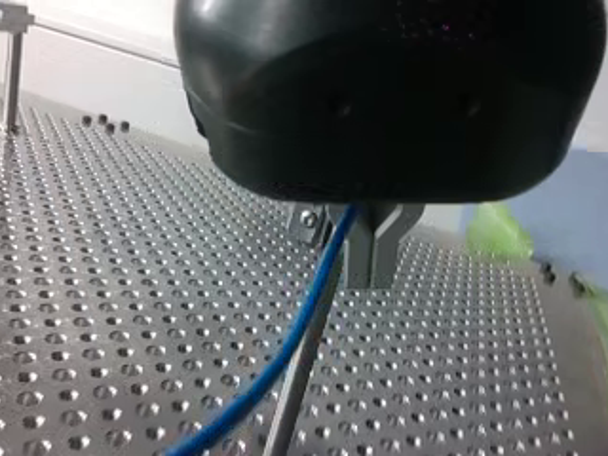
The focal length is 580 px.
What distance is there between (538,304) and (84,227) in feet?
1.20

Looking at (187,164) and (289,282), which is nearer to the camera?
(289,282)

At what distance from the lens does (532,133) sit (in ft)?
0.28

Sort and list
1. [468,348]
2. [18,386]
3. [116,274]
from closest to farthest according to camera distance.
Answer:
[18,386]
[116,274]
[468,348]

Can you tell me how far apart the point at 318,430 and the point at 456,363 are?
12.6 centimetres

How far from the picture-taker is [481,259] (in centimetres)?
56.7

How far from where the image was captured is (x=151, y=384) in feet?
0.84

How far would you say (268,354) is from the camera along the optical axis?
12.01 inches

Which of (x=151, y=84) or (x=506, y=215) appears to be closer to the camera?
(x=506, y=215)

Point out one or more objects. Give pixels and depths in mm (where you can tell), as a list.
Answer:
- thin post (282,420): 197 mm
- blue cable (293,337)

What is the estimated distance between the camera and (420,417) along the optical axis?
11.29 inches

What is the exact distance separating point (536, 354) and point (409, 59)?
1.197 ft

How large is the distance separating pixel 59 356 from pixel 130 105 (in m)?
1.01

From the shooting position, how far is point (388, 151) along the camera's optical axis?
88mm

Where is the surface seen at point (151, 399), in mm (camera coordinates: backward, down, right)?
(-248, 74, -65)

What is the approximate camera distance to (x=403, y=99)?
0.271 ft

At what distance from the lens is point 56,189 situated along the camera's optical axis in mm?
452

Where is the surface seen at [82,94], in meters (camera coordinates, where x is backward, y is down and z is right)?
(-1.213, -0.273, -0.451)
